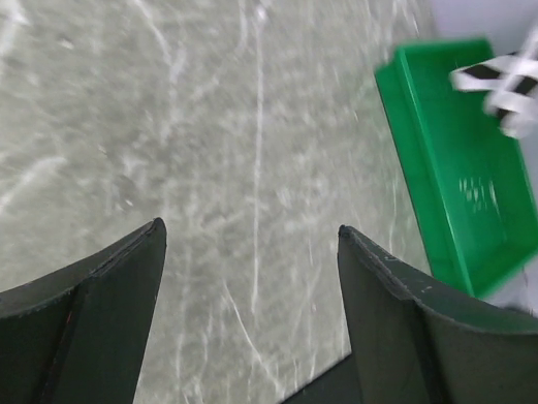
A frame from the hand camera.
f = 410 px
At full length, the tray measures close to 36.8 centimeters.
